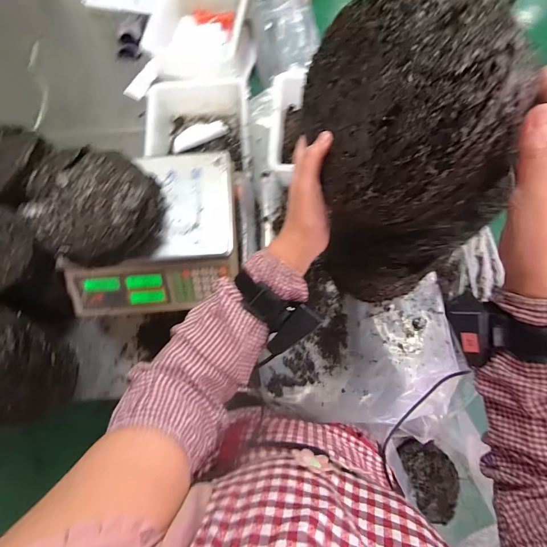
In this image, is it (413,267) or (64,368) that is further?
(64,368)

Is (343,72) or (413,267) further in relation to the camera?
(413,267)

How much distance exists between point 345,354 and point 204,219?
38.3 cm

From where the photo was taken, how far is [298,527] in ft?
0.766

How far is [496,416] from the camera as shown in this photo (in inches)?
12.56

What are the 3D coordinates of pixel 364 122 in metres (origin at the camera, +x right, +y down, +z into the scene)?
(0.079, -0.131, 0.281)

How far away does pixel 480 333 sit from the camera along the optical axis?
300 mm

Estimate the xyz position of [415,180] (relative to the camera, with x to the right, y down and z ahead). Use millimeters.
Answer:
(110, -72, 253)

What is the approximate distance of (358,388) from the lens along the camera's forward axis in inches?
24.45

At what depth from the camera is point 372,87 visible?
0.282 m

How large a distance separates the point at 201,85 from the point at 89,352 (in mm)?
814

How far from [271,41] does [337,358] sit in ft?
3.106

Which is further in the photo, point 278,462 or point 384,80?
point 278,462

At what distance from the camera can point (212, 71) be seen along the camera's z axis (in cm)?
108.8

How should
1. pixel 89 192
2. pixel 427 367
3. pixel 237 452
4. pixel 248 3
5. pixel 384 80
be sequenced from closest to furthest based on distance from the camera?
pixel 384 80 → pixel 237 452 → pixel 89 192 → pixel 427 367 → pixel 248 3

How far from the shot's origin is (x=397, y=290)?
604mm

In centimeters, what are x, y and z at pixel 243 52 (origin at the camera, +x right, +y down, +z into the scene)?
(-10.3, -74.7, 110.1)

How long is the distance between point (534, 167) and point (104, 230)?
22.10 inches

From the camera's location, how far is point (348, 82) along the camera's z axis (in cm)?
30.9

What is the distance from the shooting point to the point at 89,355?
2.660ft

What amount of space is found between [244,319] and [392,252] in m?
0.231

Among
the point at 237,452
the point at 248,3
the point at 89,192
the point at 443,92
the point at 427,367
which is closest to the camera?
the point at 443,92

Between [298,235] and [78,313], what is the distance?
0.529 m
